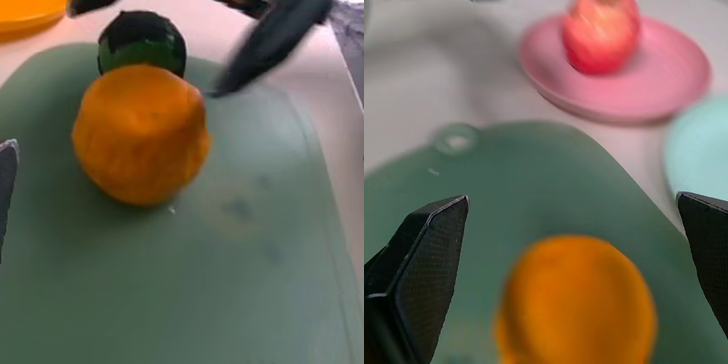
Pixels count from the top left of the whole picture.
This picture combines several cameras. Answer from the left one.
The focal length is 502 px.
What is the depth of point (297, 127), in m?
0.34
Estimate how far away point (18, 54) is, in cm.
36.3
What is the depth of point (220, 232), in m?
0.25
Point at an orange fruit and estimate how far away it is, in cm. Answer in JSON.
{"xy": [140, 134], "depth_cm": 22.3}
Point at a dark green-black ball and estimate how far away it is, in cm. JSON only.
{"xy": [140, 43], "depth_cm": 29.8}
